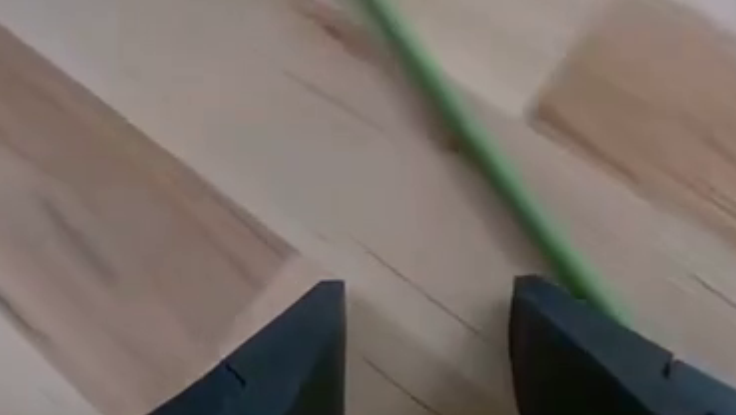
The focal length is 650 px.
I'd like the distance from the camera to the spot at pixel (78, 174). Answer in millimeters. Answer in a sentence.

The spot at pixel (78, 174) is at a depth of 105 mm.

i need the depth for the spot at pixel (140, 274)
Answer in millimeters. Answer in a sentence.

The spot at pixel (140, 274) appears at a camera distance of 93 mm.

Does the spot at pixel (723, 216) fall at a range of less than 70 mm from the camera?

No

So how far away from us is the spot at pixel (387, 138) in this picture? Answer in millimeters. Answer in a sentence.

In camera coordinates, the spot at pixel (387, 138) has a depth of 97 mm.

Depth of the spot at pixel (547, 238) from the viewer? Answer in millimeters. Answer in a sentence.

In camera coordinates, the spot at pixel (547, 238) has a depth of 89 mm.

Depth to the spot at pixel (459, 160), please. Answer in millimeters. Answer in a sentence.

The spot at pixel (459, 160) lies at roughly 95 mm from the camera.

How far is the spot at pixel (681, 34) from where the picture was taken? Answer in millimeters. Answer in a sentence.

From where the picture was taken, the spot at pixel (681, 34) is about 96 mm away.

